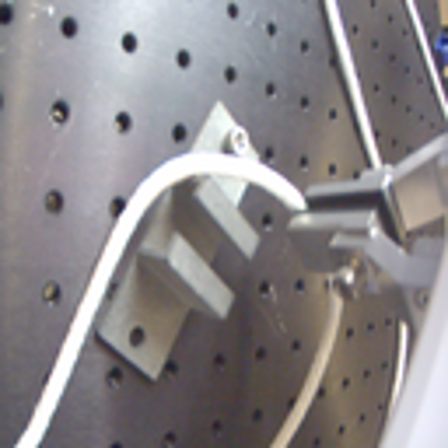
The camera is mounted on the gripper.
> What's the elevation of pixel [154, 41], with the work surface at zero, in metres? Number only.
0.000
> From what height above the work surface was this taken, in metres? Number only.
0.133
